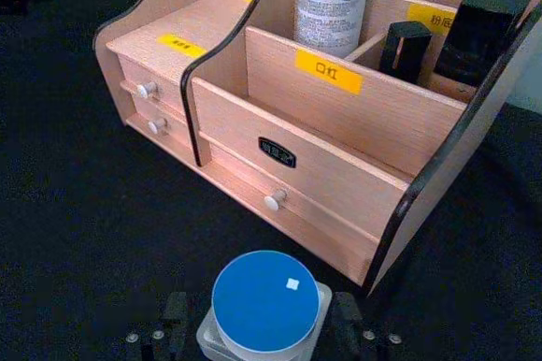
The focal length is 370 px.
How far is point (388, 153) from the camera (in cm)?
24.4
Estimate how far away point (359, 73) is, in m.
0.223
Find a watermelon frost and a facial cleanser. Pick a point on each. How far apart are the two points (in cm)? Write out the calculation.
Watermelon frost: at (264, 304), depth ≈ 17.5 cm
Facial cleanser: at (330, 1), depth ≈ 22.6 cm
Gap in the image plane ≈ 17.6 cm
Depth gap = 22.6 − 17.5 = 5.1 cm
Total distance = √(gap in the image plane² + depth gap²) = √(17.6² + 5.1²) = 18.3 cm
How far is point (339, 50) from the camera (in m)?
0.251
